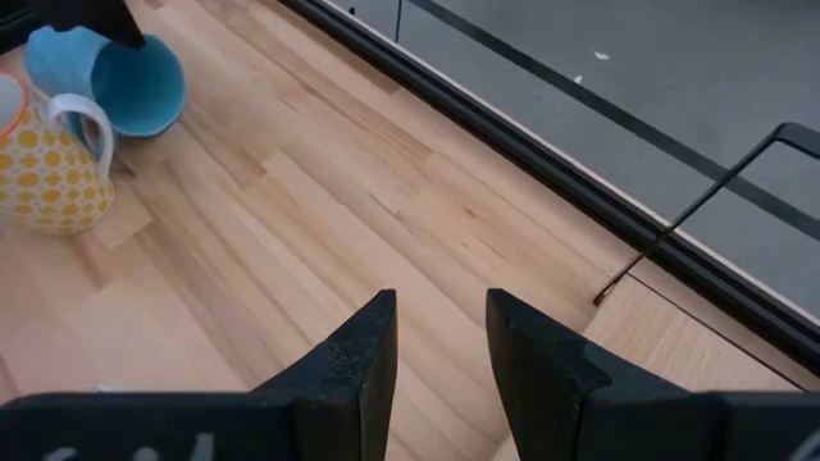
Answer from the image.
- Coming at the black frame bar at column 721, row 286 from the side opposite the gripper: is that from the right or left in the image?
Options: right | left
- right
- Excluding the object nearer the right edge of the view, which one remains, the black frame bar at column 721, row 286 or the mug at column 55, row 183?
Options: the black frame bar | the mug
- the mug
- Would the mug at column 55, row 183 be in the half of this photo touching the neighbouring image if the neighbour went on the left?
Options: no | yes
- yes
